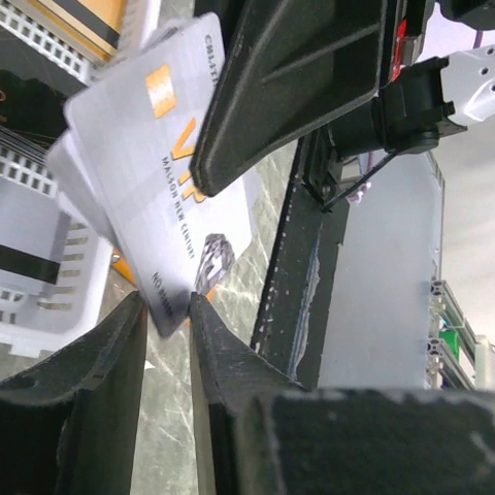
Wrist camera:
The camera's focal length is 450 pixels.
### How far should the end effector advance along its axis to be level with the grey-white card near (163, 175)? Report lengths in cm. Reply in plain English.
1cm.

